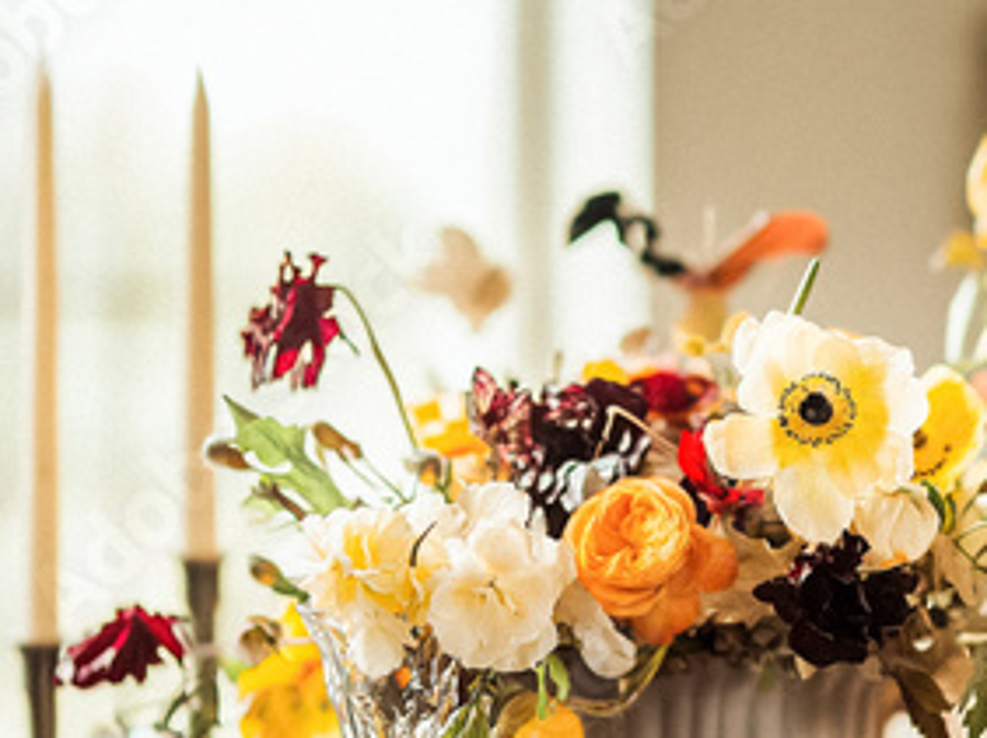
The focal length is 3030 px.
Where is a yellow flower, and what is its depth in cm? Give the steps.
Pixel: (817, 421)
Endpoints: (778, 316), (852, 519)
Size in the image = √((852 − 778)² + (519 − 316)²) = 216 px
Real size ≈ 7.4 cm
Depth = focal length × real size ÷ size in the image = 3030 × 7.4 ÷ 216 = 103.8 cm
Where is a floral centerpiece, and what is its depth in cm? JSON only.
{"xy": [810, 515], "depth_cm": 103.0}
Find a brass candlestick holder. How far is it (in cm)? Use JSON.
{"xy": [204, 662], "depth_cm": 129.6}
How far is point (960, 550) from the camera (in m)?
1.102
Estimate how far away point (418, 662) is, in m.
1.036
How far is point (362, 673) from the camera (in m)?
1.020
